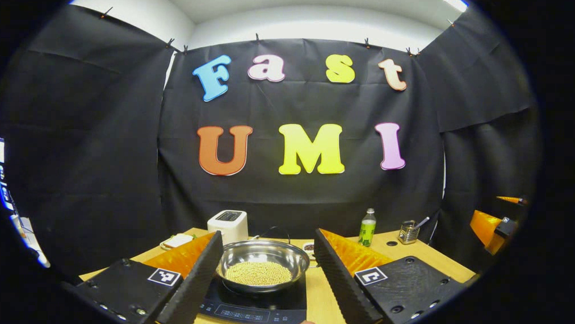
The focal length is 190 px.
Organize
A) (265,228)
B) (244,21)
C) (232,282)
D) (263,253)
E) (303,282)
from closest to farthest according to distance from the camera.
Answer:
1. (232,282)
2. (303,282)
3. (263,253)
4. (265,228)
5. (244,21)

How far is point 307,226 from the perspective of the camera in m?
0.900

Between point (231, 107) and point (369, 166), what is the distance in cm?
86.1

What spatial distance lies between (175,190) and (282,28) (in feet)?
5.194

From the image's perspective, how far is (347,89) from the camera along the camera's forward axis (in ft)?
3.179

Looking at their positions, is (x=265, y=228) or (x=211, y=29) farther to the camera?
(x=211, y=29)

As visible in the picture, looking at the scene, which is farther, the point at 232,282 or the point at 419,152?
the point at 419,152

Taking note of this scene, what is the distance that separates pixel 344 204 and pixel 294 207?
10.50 inches

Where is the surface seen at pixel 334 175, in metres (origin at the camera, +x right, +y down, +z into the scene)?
(0.248, 0.081, 0.940)

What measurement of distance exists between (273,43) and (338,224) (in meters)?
1.329

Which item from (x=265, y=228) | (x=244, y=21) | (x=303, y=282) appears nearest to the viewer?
(x=303, y=282)

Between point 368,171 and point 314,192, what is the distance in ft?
1.082

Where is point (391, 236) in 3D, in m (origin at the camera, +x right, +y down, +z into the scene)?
(0.528, 0.422, 0.723)

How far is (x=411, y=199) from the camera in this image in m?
0.907

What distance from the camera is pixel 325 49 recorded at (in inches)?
38.44

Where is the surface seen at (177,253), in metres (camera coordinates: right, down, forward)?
(-0.072, 0.071, 0.091)

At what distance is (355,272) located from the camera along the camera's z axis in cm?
7.5

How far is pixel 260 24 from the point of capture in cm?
120.3

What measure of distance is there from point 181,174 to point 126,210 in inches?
16.33

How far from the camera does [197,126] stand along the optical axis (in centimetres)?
94.2

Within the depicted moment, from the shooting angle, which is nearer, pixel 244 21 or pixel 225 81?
pixel 225 81

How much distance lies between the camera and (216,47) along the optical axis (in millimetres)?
963

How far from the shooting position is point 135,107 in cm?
69.0
